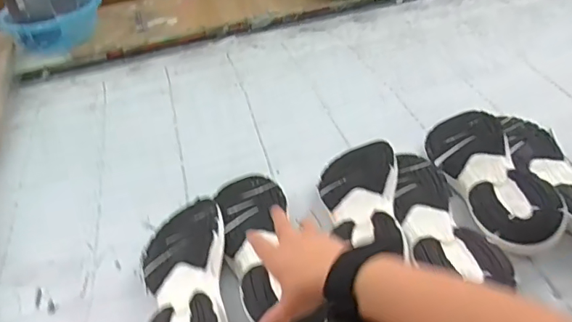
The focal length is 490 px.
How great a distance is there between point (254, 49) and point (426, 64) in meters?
0.348

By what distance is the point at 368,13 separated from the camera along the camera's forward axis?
42.91 inches

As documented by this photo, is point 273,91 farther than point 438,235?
Yes

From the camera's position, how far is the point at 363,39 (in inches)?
38.93

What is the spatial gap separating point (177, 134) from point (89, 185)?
16.1 centimetres

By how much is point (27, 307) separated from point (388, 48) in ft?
2.441

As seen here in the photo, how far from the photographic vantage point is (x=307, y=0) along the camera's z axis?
109.9cm

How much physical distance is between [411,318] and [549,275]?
30.5cm

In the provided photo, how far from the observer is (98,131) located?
2.783ft

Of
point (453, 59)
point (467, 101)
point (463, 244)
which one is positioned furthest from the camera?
point (453, 59)

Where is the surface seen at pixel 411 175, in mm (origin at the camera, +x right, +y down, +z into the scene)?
(163, 19, 649)

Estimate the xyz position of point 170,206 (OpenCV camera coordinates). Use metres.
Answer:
(-0.166, 0.064, 0.697)

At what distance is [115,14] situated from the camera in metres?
1.127

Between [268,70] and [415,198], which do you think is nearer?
[415,198]

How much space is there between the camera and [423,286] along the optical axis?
0.337 meters

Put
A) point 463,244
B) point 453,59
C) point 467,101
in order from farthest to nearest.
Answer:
point 453,59 → point 467,101 → point 463,244

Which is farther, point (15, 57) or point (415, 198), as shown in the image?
point (15, 57)

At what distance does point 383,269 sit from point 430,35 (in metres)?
0.744

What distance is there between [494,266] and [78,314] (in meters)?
0.469

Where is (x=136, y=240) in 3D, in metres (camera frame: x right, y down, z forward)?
(-0.199, 0.105, 0.650)

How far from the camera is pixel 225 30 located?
107.1 cm

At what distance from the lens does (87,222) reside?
68.2cm

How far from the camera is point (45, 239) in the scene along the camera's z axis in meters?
0.665
